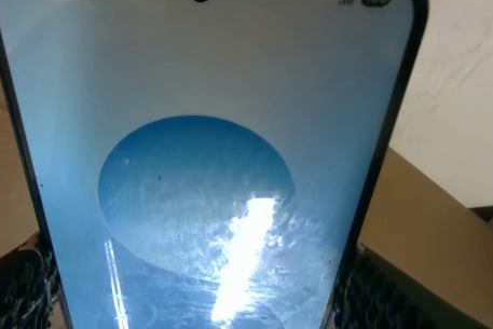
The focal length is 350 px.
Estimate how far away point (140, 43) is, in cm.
6.3
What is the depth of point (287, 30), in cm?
6.1
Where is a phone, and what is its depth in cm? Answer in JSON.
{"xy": [204, 71], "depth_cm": 6.5}
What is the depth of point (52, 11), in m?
0.061
